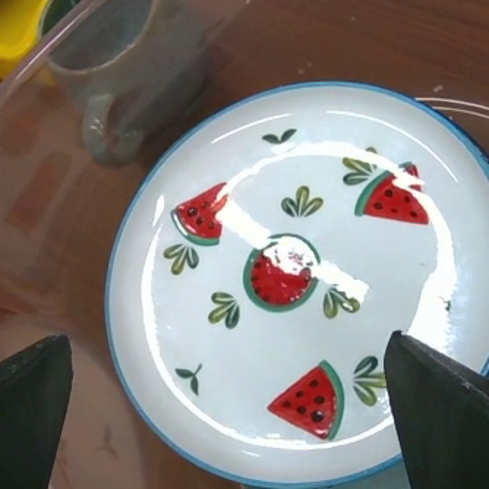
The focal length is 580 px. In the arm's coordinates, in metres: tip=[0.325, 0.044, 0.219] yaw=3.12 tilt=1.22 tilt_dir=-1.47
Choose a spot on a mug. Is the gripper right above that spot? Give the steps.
Mug: at (129, 65)
Going straight down, the gripper lands at: (318, 402)
Offset right in the picture ≈ -0.081 m
Offset up in the picture ≈ 0.170 m
Picture right, in the arm's axes = (cos(yaw), sin(yaw)) = (cos(3.12), sin(3.12)) = (-1.000, 0.022)
Picture up, in the arm's axes = (-sin(yaw), cos(yaw)) = (-0.022, -1.000)
Move = offset right × picture right + offset up × picture up = -0.081 × (-1.000, 0.022) + 0.170 × (-0.022, -1.000) = (0.077, -0.172) m
Target = tip + move = (0.325, 0.044) + (0.077, -0.172) = (0.402, -0.128) m
Distance to move = √(0.077² + (-0.172)²) = 0.188 m
Lined up (within 0.02 m)? 0.188 ≥ 0.02, so no
